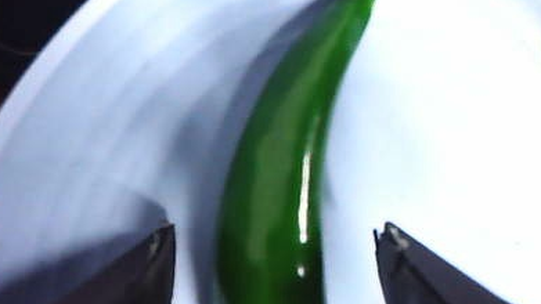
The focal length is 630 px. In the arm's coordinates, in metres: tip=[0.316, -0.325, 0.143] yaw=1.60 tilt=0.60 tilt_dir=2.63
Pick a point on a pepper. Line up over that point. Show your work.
Pepper: at (282, 227)
Where the gripper would land: (283, 269)
Gap right in the picture ≈ -0.001 m
Gap up in the picture ≈ 0.008 m
Picture right, in the arm's axes = (cos(yaw), sin(yaw)) = (cos(1.60), sin(1.60)) = (-0.029, 1.000)
Picture up, in the arm's axes = (-sin(yaw), cos(yaw)) = (-1.000, -0.029)
Move = gap right × picture right + gap up × picture up = -0.001 × (-0.029, 1.000) + 0.008 × (-1.000, -0.029) = (-0.008, -0.001) m
Target = tip + move = (0.316, -0.325) + (-0.008, -0.001) = (0.308, -0.326) m
Length of the move = √((-0.008)² + (-0.001)²) = 0.008 m
Lined up before the move (within 0.02 m)? 0.008 < 0.02, so yes
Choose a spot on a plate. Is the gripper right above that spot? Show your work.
Plate: at (489, 145)
Where the gripper would land: (283, 269)
Gap right in the picture ≈ 0.075 m
Gap up in the picture ≈ 0.030 m
Picture right, in the arm's axes = (cos(yaw), sin(yaw)) = (cos(1.60), sin(1.60)) = (-0.029, 1.000)
Picture up, in the arm's axes = (-sin(yaw), cos(yaw)) = (-1.000, -0.029)
Move = gap right × picture right + gap up × picture up = 0.075 × (-0.029, 1.000) + 0.030 × (-1.000, -0.029) = (-0.032, 0.074) m
Target = tip + move = (0.316, -0.325) + (-0.032, 0.074) = (0.284, -0.251) m
Length of the move = √((-0.032)² + 0.074²) = 0.081 m
Lined up (within 0.02 m)? 0.081 ≥ 0.02, so no
